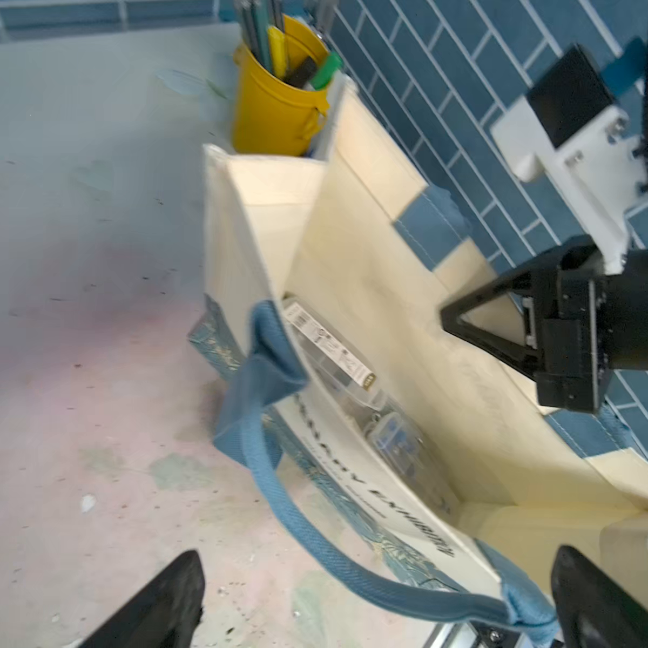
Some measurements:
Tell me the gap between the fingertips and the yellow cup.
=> approx. 396 mm
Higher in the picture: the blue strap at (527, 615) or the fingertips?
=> the fingertips
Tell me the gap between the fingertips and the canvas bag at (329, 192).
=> approx. 211 mm
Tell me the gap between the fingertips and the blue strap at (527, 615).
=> approx. 37 mm
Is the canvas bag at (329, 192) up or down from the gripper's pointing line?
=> up
